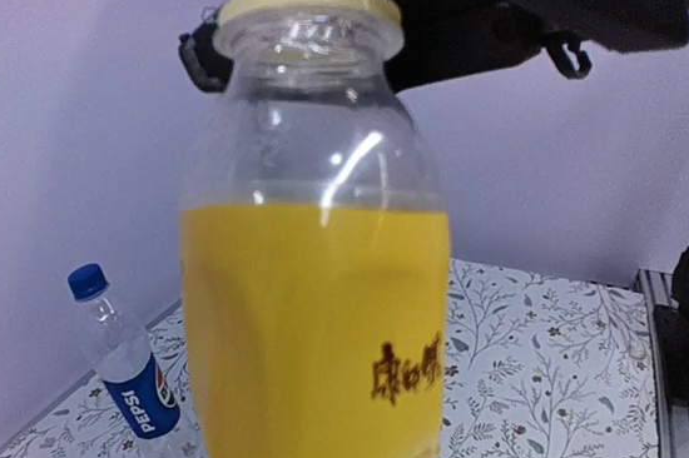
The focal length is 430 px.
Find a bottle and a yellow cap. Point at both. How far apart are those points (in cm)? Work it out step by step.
Bottle: at (316, 253), depth ≈ 4.7 cm
Yellow cap: at (243, 8), depth ≈ 6.0 cm
Offset in the image plane ≈ 4.4 cm
Depth offset = 6.0 - 4.7 = 1.3 cm
Total distance = √(offset in the image plane² + depth offset²) = √(4.4² + 1.3²) = 4.6 cm
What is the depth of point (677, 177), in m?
0.500
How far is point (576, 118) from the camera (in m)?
0.539
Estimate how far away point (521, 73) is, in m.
0.544
